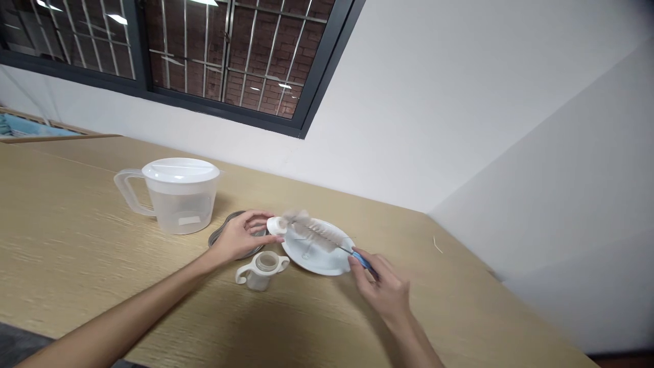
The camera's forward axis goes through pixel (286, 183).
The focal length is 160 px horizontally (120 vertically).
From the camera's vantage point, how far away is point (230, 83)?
1501mm

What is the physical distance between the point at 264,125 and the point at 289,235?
67.5cm

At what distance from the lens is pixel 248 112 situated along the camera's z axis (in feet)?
2.494

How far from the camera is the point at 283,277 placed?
1.126ft

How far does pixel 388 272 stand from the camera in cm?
25.4

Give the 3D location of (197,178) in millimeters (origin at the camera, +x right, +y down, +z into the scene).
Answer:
(-183, -14, 326)

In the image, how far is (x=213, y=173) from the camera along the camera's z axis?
1.127 feet

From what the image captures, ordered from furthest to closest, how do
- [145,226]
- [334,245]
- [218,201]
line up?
[218,201]
[145,226]
[334,245]

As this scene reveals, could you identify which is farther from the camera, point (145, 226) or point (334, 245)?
point (145, 226)

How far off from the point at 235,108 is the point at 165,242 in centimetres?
76.0

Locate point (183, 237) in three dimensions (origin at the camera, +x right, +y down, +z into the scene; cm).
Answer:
(-24.9, 17.3, 38.6)

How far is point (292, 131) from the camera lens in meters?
0.771

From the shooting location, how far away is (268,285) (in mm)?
312

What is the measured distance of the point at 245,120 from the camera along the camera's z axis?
30.64 inches

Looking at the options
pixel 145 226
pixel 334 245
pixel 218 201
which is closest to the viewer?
pixel 334 245

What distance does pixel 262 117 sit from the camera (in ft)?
2.516

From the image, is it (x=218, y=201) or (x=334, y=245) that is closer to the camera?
(x=334, y=245)

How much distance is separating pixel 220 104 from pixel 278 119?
0.936 ft

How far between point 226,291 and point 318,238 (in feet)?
0.710

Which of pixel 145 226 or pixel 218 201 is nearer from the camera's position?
pixel 145 226

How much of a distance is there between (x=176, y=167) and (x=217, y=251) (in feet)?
0.737

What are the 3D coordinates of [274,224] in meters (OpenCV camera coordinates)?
(-0.022, 0.102, 0.297)

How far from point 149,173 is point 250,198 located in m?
0.324
